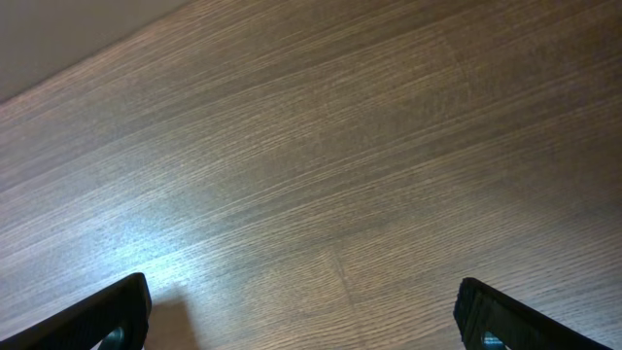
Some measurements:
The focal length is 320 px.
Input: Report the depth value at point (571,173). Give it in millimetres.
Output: 264 millimetres
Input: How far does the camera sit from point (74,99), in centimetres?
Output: 34.5 centimetres
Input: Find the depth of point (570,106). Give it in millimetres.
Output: 269 millimetres
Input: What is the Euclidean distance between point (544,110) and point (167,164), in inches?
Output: 14.0 inches
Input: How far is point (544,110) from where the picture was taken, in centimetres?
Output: 27.2 centimetres
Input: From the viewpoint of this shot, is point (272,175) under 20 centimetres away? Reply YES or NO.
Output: NO
